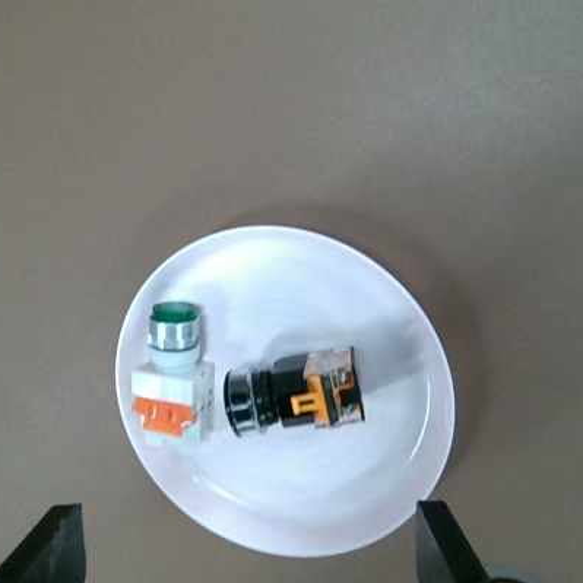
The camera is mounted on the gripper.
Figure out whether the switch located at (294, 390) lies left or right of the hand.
Right.
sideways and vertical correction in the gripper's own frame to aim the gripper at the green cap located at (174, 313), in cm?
Left: 4.7 cm, up: 4.0 cm.
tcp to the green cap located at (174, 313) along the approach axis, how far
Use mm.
140 mm.
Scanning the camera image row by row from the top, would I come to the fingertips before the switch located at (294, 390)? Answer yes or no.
No.
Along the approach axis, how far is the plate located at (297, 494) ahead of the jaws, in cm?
15.7 cm.
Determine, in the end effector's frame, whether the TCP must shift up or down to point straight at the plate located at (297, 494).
Down.
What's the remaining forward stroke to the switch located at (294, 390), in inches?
4.3 in.
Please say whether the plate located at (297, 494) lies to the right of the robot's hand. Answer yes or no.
Yes.
